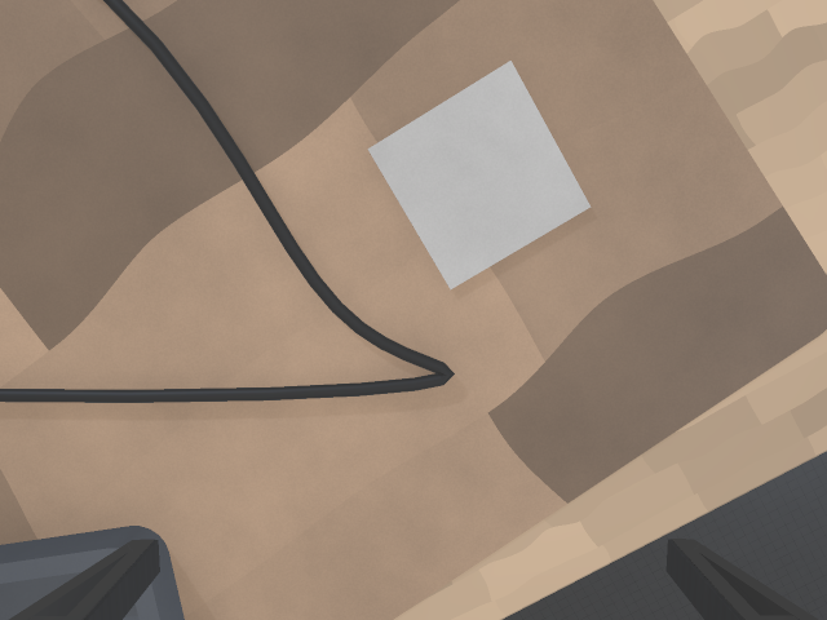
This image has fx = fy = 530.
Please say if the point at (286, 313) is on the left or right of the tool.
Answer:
Left.
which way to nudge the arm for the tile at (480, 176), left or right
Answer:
Right.
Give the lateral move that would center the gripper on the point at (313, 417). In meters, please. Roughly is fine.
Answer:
Left 0.04 meters.
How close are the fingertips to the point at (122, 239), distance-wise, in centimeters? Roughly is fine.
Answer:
15 centimeters.
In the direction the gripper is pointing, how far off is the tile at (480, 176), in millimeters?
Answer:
82 millimeters.
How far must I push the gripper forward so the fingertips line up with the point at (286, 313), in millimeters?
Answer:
86 millimeters.
